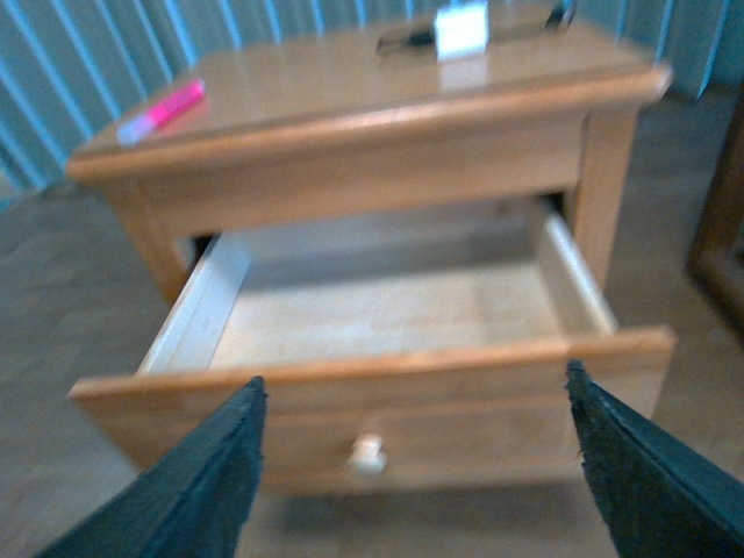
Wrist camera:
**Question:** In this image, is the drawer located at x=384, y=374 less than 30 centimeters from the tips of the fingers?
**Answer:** Yes.

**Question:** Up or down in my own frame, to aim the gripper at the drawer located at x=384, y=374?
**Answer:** Down.

